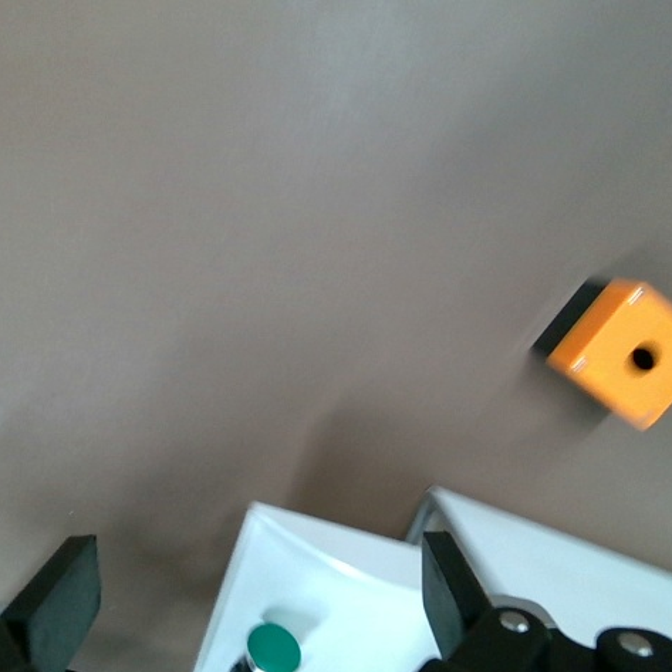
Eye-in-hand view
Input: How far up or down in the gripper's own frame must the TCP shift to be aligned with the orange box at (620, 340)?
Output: 3.7 centimetres up
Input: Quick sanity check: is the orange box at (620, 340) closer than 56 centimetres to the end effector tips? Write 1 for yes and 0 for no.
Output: 1
